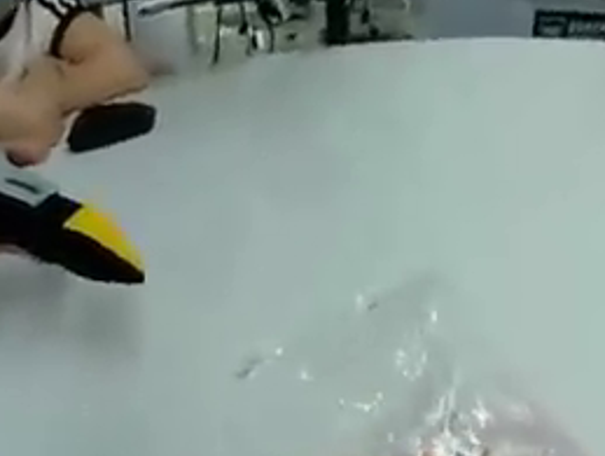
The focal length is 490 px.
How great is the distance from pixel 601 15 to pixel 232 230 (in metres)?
2.421

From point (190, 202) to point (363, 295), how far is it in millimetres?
163

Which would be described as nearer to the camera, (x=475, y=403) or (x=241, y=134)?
(x=475, y=403)

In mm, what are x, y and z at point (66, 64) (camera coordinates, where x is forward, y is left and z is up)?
(609, 339, 224)

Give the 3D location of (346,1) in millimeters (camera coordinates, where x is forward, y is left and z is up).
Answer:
(805, -65, 400)

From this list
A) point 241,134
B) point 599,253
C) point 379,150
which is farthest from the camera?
point 241,134

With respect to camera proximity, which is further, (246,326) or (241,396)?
(246,326)

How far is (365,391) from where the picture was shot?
0.641 ft

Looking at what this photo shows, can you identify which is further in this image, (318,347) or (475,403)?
(318,347)

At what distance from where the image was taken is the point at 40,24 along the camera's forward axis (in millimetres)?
613

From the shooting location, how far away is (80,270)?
226 millimetres

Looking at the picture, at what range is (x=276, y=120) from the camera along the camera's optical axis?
487 millimetres

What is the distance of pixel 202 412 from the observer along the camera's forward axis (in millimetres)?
194

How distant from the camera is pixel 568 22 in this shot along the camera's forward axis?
1935mm

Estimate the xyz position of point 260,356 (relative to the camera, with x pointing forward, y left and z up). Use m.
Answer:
(0.219, 0.020, -0.058)

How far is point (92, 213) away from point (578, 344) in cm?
24.2

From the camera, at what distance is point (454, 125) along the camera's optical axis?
43.8cm

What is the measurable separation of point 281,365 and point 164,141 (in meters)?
0.322

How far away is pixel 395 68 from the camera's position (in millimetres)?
627

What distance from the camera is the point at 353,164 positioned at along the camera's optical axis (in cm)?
37.9

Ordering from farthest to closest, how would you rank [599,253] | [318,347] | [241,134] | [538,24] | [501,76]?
1. [538,24]
2. [501,76]
3. [241,134]
4. [599,253]
5. [318,347]

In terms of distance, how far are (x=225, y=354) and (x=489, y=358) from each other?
12.0 centimetres

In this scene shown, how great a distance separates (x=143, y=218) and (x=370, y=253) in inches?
6.61
